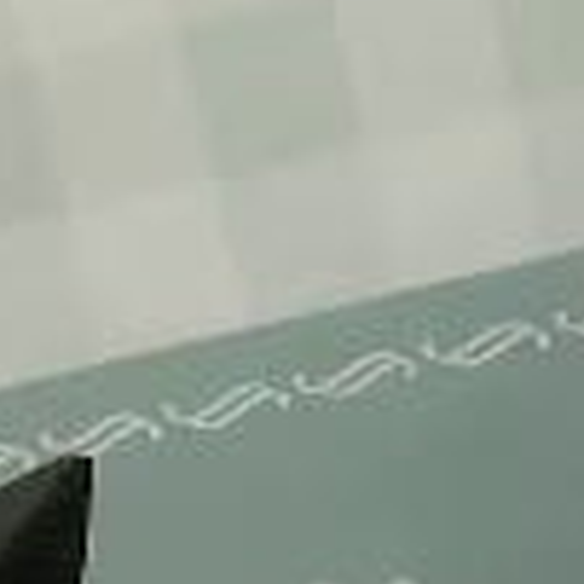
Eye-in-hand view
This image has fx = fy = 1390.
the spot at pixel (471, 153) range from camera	34.7 centimetres.
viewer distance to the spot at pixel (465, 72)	34.4 centimetres.
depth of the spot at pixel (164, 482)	37.0 centimetres.
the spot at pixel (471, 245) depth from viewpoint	35.2 centimetres.
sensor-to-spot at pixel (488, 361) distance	35.7 centimetres.
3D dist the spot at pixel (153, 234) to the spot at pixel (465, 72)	8.9 centimetres.
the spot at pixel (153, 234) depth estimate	35.8 centimetres.
